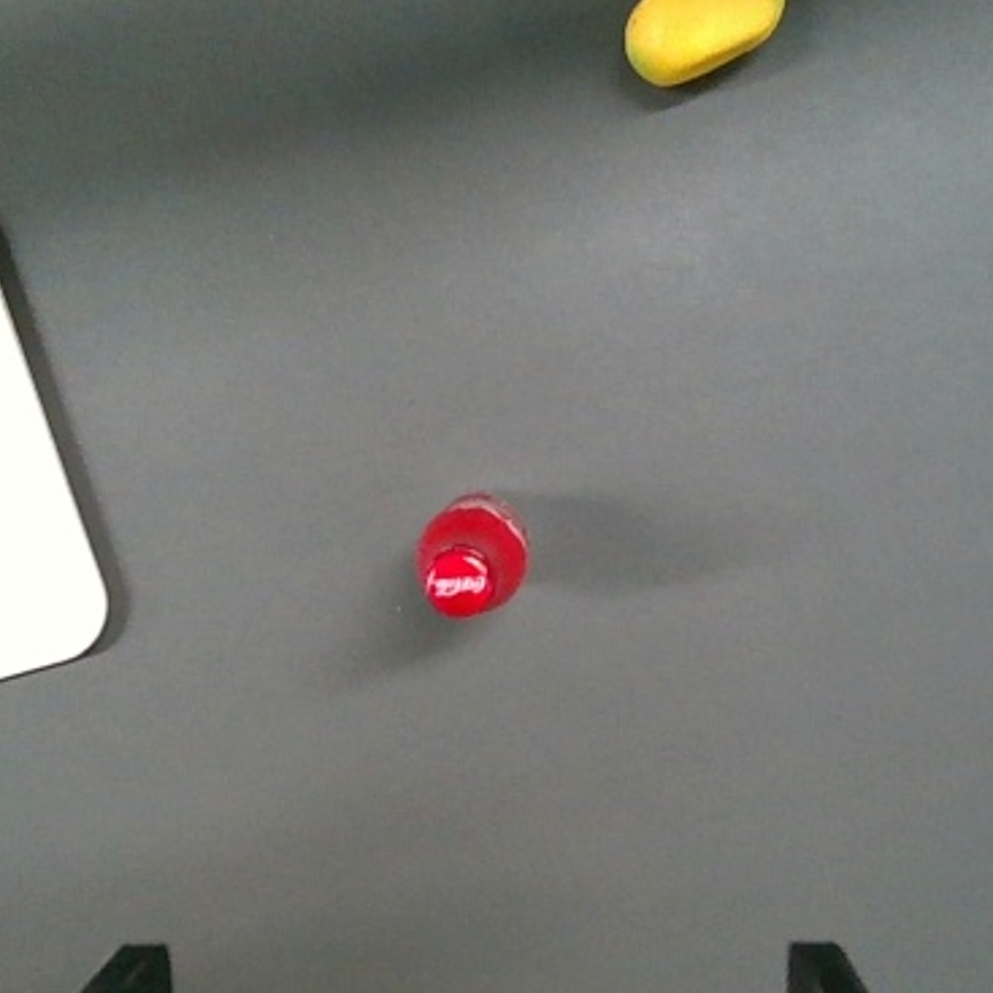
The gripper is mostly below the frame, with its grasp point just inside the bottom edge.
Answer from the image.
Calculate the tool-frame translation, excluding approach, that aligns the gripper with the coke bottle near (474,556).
left by 1.7 centimetres, up by 3.7 centimetres
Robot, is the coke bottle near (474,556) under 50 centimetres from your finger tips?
yes
